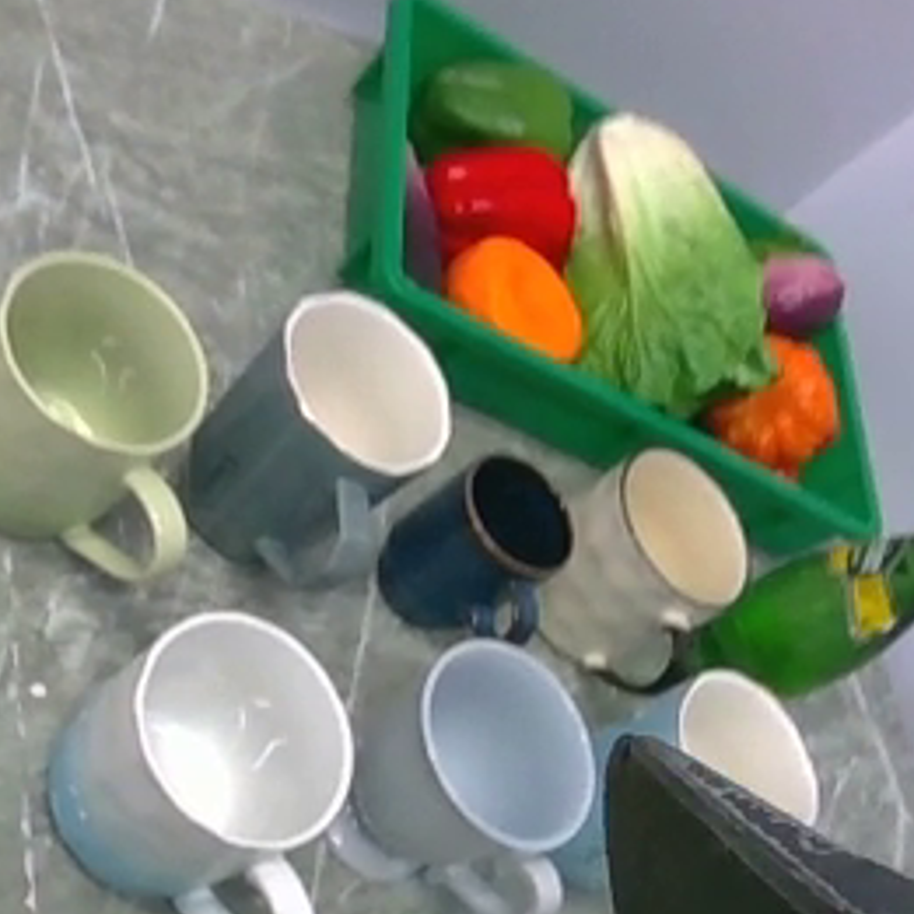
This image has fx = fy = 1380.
### Hey, how would you shift the white mug near (x=660, y=562) so it ends up where the pale mug near (x=719, y=719) is? Use the camera's left/right, up/down and forward/back. (in inches)
Right by 0.6 inches, down by 2.8 inches, back by 1.7 inches

### Is the width of the white mug near (x=660, y=562) too great for fingers that open to 2.6 inches?
Yes

